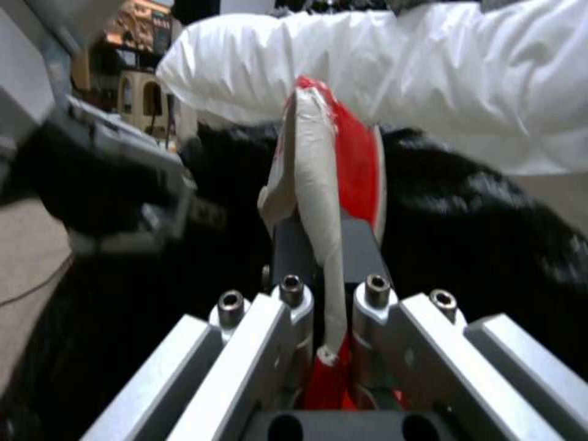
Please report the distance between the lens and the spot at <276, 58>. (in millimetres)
621 millimetres
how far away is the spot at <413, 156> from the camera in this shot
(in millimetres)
164 millimetres
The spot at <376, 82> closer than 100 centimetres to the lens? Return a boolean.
true
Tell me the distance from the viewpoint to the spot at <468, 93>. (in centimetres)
38.6 centimetres
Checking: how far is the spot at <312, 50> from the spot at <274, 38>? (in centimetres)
11.3 centimetres
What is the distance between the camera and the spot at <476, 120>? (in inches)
15.1 inches
